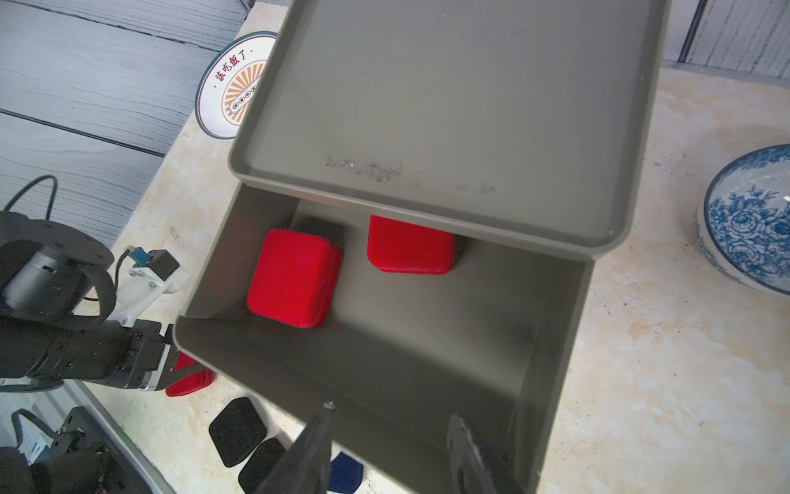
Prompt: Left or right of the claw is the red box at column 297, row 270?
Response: Left, that's it.

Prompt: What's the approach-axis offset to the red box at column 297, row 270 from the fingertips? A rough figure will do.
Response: Around 4 in to go.

